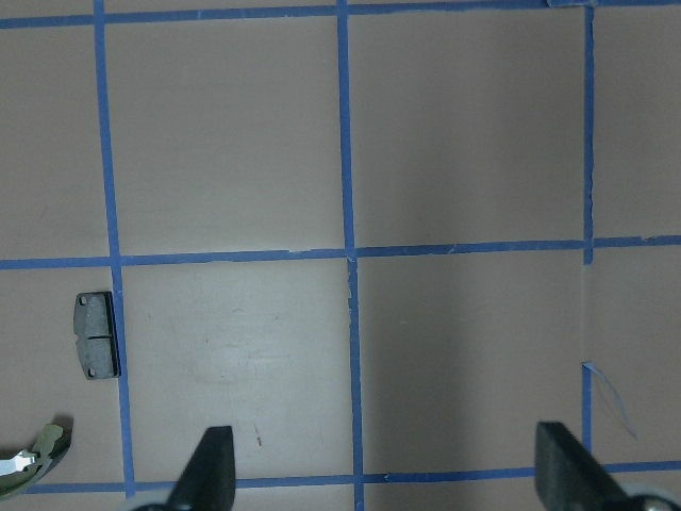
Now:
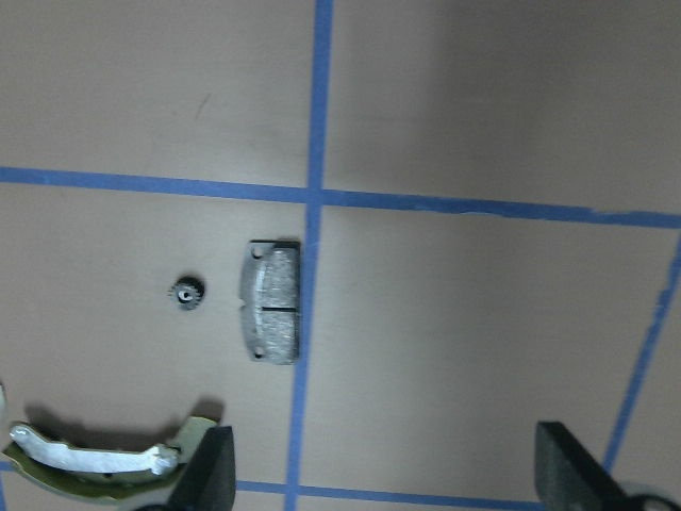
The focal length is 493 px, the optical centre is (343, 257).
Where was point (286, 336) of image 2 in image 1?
[106, 356]
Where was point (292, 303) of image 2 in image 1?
[107, 332]
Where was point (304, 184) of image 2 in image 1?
[108, 254]
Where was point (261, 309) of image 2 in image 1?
[88, 339]
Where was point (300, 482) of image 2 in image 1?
[136, 480]
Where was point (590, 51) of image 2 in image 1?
[261, 157]
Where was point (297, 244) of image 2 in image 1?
[107, 292]
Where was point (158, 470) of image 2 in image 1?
[23, 472]
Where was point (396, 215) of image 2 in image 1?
[168, 266]
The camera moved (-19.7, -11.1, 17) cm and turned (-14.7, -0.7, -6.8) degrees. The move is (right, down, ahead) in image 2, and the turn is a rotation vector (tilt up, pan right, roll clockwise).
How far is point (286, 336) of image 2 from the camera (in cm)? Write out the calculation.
In image 1: (106, 356)
Lens distortion: small
Corrected for the turn = (106, 356) rotated by (14.7, 0.7, 6.8) degrees = (113, 200)
Parallax in x = 113 - 286 = -173 px
Pixels from centre = 113 - 343 = -230 px
Depth = (focal length * move right - pixels from centre * move ahead) / parallax = (493 * (-19.7) - (-230) * 17) / (-173) = (-9712.1 - (-3910)) / (-173) = -5802.1 / (-173) = 33.5 cm
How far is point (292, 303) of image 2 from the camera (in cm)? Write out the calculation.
In image 1: (107, 332)
Lens distortion: small
Corrected for the turn = (107, 332) rotated by (14.7, 0.7, 6.8) degrees = (114, 177)
Parallax in x = 114 - 292 = -178 px
Pixels from centre = 114 - 343 = -229 px
Depth = (focal length * move right - pixels from centre * move ahead) / parallax = (493 * (-19.7) - (-229) * 17) / (-178) = (-9712.1 - (-3893)) / (-178) = -5819.1 / (-178) = 32.7 cm
